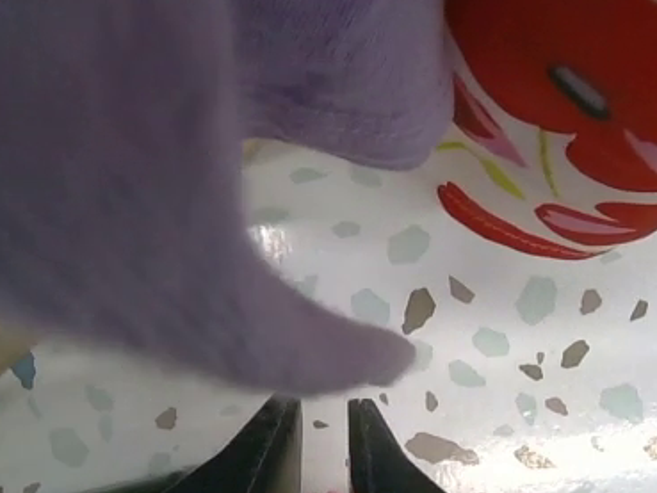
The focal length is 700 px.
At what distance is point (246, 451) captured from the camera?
10.5cm

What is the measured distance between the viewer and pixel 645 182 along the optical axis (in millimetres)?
114

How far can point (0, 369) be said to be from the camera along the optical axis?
303 millimetres

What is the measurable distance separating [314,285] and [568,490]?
0.138 metres

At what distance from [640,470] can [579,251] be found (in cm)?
14.1

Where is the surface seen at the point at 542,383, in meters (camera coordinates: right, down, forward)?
(0.090, 0.057, 0.284)

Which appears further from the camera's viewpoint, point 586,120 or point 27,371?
point 27,371

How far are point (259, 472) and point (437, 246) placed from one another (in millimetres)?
208

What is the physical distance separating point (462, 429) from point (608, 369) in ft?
0.216

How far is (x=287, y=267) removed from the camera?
0.298 m

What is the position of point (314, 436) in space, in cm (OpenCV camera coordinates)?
(-0.6, 8.2, 29.3)

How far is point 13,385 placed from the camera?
0.308m

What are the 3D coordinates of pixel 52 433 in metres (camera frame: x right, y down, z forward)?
(-0.121, 0.082, 0.305)

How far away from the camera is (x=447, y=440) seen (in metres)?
0.287

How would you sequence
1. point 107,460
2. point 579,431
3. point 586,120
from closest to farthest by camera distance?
point 586,120 < point 579,431 < point 107,460

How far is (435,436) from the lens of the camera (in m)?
0.287

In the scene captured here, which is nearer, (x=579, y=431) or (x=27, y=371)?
(x=579, y=431)

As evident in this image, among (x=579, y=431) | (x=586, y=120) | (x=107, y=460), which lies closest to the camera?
(x=586, y=120)

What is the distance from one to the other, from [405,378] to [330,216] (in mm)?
76

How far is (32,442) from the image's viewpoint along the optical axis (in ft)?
1.004

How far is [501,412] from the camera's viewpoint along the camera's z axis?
285 mm

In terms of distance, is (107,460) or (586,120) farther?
(107,460)

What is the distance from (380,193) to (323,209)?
2.5 cm
